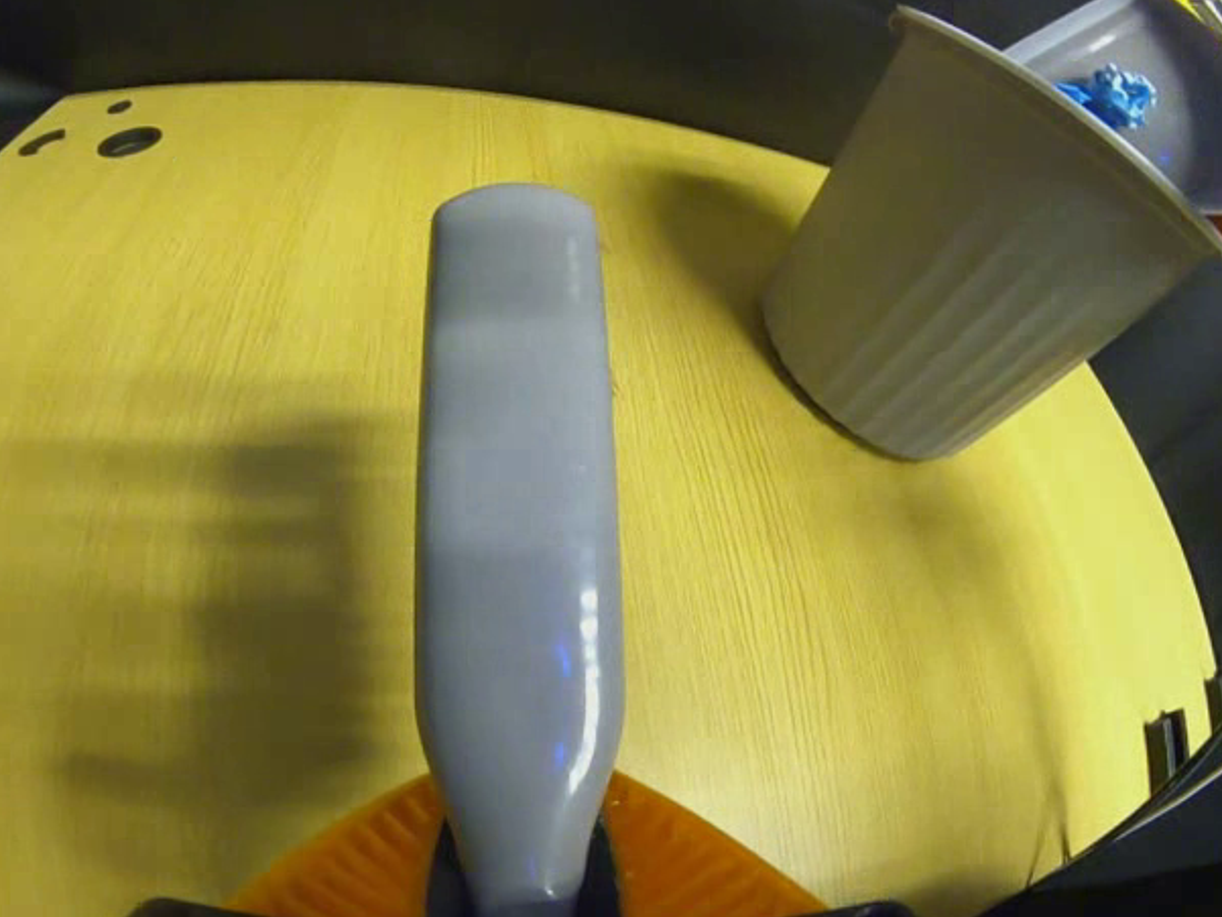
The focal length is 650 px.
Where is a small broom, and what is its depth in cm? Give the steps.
Position in the image: (519, 507)
Endpoints: (417, 691), (621, 691)
Size in the image = 621 − 417 = 204 px
Actual size ≈ 3.4 cm
Depth = focal length × actual size ÷ size in the image = 650 × 3.4 ÷ 204 = 10.8 cm
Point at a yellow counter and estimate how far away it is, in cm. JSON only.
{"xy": [84, 549], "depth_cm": 21.9}
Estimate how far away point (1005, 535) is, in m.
0.338
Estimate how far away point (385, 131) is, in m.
0.420
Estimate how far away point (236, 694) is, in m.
0.208
